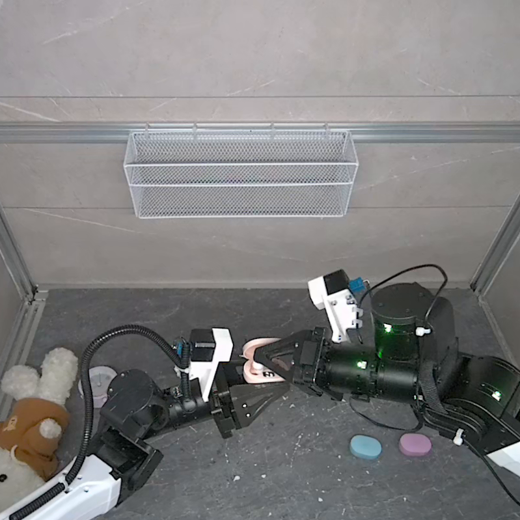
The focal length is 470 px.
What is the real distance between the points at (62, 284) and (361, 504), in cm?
90.8
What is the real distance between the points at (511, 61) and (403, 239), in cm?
40.7
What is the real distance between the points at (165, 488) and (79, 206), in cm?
64.9
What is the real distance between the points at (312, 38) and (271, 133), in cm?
16.8
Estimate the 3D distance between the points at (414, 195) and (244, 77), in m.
0.47
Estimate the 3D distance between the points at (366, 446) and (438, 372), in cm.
52.4
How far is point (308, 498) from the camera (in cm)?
88.2
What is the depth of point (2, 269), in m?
1.16
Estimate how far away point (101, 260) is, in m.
1.20
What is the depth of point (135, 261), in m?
1.21
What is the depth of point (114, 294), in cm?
122.5
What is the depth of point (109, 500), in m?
0.56
